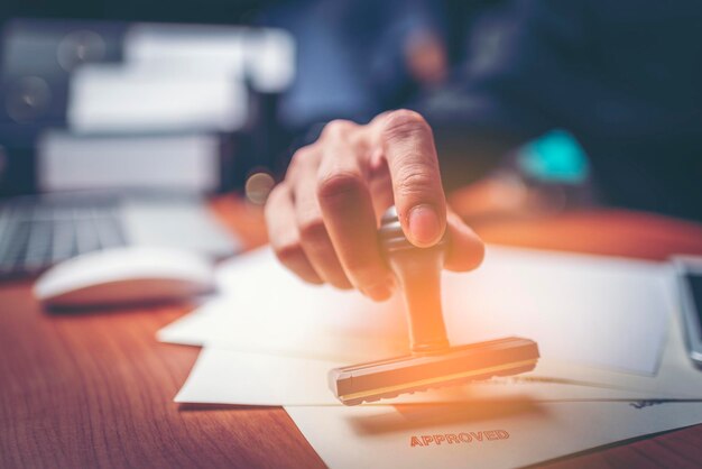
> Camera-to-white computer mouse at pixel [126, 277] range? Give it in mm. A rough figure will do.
517 mm
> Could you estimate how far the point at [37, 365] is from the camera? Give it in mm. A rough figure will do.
444 mm
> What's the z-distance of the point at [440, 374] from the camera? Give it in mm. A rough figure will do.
377 mm
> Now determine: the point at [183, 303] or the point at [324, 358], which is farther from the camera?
the point at [183, 303]
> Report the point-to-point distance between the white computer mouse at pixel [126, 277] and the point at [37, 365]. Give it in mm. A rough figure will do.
87 mm
